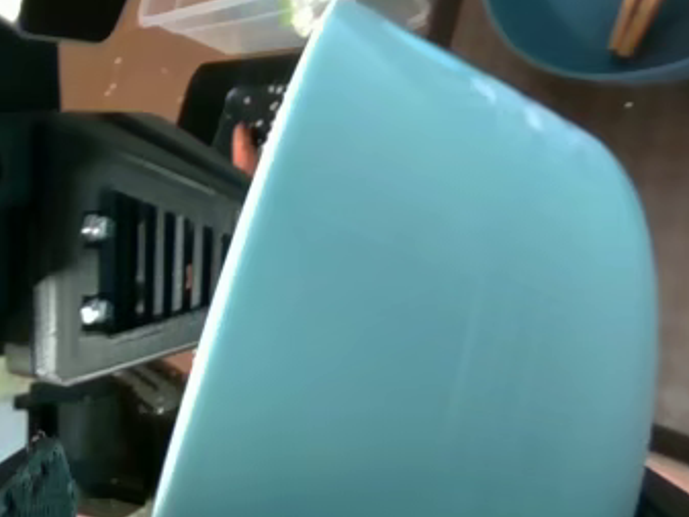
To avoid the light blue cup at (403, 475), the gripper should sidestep left.
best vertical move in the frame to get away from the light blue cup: down
